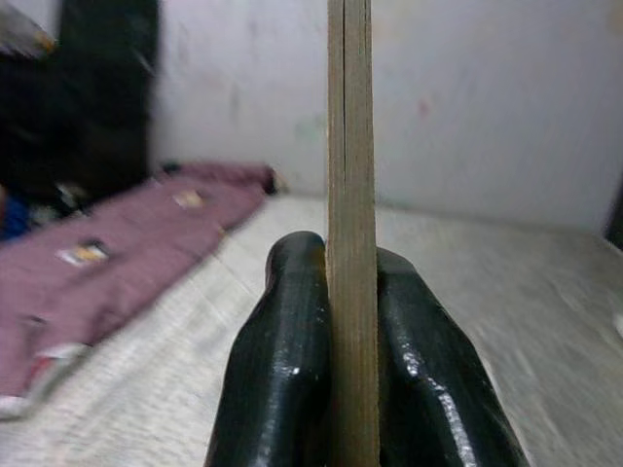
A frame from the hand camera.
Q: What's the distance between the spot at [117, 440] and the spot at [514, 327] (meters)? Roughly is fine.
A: approx 0.76 meters
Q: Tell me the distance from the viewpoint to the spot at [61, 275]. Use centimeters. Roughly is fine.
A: I'd estimate 85 centimeters.
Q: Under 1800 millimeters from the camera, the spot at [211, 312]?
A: yes
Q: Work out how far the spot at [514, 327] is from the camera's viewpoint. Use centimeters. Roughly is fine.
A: Roughly 83 centimeters from the viewpoint.
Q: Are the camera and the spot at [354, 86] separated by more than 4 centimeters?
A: yes
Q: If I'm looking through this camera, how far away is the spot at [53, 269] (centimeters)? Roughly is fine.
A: The depth is 88 centimeters.
